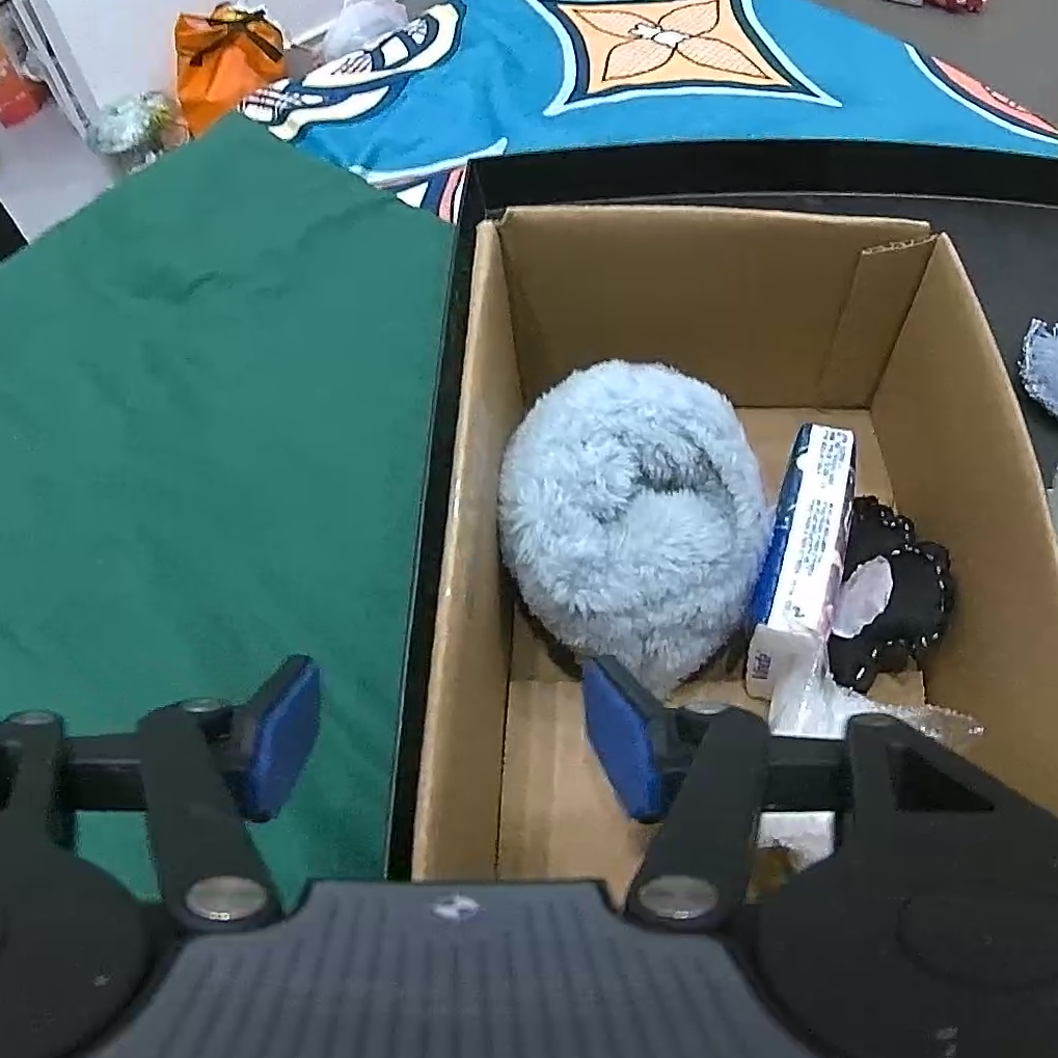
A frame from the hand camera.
Next: the fluffy light-blue plush roll or the green cloth, which is closer to the camera? Return JSON. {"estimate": "fluffy light-blue plush roll"}
Set the gripper width for the fluffy light-blue plush roll: how wide is it (mm)? Return JSON. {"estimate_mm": 79}
For the small black soft toy and the cardboard box seen at (10, 90), which is farther from the camera? Return JSON. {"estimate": "cardboard box"}
